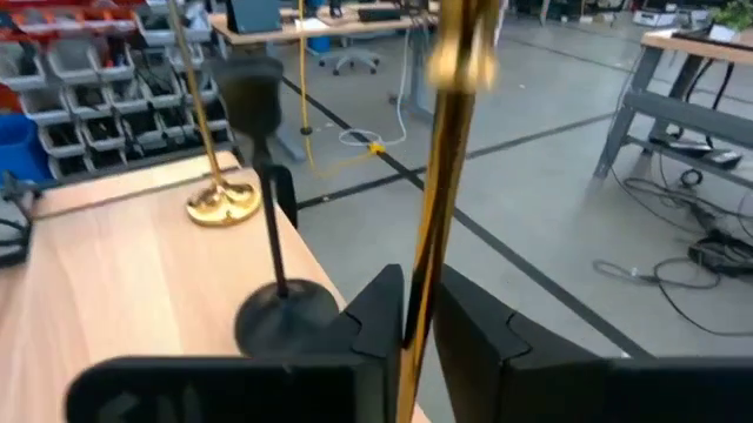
What's the z-distance of the gold holder at (224, 205) from the camera? Reply in plain English. Answer: The z-distance from the camera to the gold holder at (224, 205) is 34.9 centimeters.
Does reaching the gold holder at (224, 205) mean moving the hand left or right? Reply in plain English. Answer: Relative to my fingers, the gold holder at (224, 205) is on my left.
